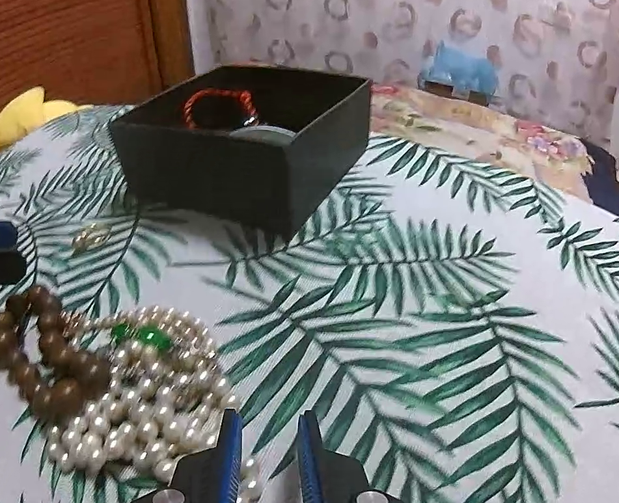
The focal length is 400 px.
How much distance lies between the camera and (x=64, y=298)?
0.18 meters

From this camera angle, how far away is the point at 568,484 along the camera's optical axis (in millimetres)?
112

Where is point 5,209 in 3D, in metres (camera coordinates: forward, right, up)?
(0.264, -0.249, 0.048)

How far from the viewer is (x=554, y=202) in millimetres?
259

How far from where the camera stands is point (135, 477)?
0.12 meters

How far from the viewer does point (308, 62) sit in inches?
80.72

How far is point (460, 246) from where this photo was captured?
0.21m

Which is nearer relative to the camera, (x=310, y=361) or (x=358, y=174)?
(x=310, y=361)

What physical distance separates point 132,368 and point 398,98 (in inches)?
51.31

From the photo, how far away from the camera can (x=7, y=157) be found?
351 mm

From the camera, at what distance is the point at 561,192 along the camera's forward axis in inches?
10.68

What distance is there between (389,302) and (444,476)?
0.08 m

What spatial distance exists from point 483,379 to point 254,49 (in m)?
2.33

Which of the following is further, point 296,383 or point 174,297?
point 174,297

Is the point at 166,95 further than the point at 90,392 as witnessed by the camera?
Yes

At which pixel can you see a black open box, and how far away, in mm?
(219, 172), 208 mm

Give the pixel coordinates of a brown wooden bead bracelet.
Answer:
(44, 354)

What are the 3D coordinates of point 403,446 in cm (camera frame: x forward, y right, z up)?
(12.9, 3.5, -6.8)

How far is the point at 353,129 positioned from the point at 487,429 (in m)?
0.19

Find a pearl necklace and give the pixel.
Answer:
(135, 413)

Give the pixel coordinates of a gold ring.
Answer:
(93, 236)
